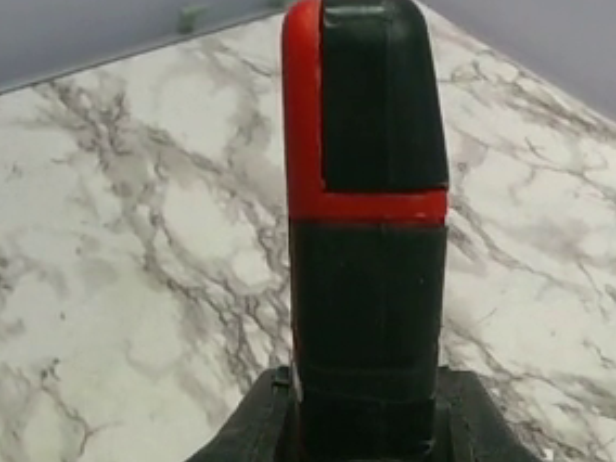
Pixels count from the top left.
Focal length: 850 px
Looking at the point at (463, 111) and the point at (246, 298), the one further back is the point at (463, 111).
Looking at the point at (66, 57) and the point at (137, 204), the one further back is the point at (66, 57).
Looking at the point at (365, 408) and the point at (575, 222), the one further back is the point at (575, 222).
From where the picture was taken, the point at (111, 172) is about 60.8 cm away.
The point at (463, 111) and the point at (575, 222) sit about 14.7 cm from each other.
